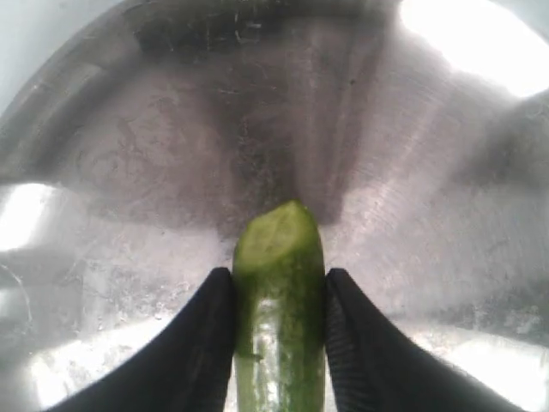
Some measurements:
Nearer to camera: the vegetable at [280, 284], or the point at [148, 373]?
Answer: the point at [148, 373]
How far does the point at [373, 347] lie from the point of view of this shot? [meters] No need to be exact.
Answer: 0.08 meters
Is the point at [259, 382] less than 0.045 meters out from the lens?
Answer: nope
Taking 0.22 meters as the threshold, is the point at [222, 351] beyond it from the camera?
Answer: nope
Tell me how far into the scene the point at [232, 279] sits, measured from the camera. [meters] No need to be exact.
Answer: 0.11 meters
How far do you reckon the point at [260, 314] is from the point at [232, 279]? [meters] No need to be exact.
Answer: 0.01 meters
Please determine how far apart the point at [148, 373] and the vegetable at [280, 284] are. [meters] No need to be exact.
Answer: 0.05 meters
